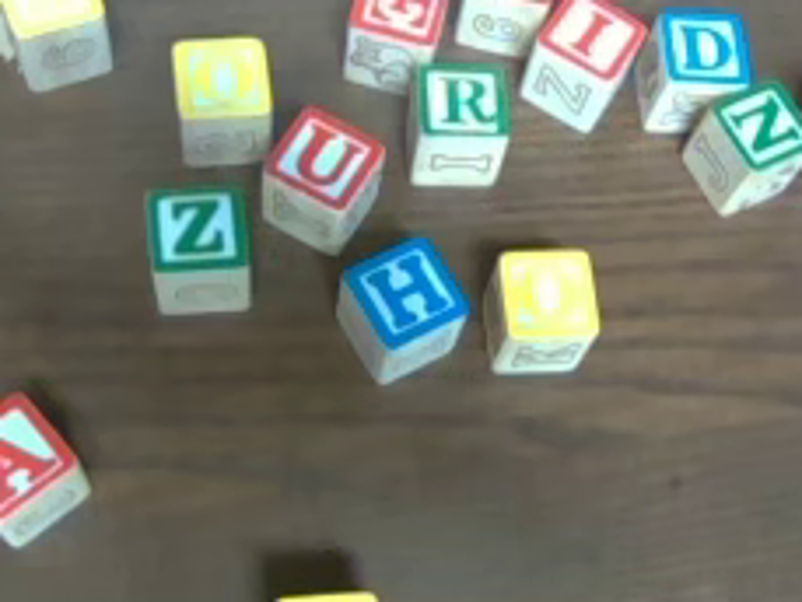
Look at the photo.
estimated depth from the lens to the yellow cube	35.6 centimeters
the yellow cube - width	3.4 centimeters
